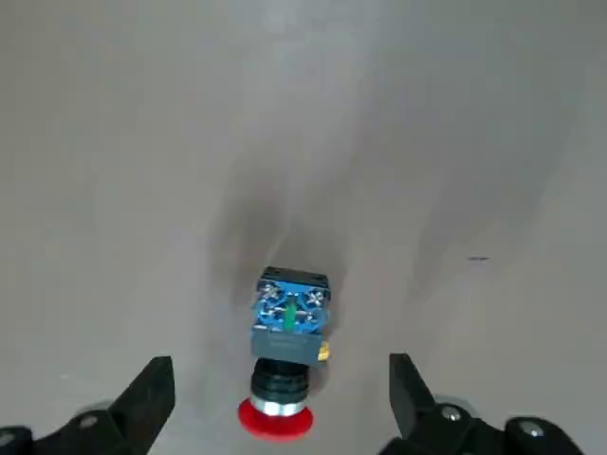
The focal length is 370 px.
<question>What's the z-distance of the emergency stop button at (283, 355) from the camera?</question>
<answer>6.9 inches</answer>
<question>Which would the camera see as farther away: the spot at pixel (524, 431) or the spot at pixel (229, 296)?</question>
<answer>the spot at pixel (229, 296)</answer>
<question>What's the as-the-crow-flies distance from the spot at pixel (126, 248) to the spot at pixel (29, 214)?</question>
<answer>2.1 inches</answer>
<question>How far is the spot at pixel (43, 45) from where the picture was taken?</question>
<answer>7.3 inches</answer>
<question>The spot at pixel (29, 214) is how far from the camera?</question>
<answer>7.7 inches</answer>
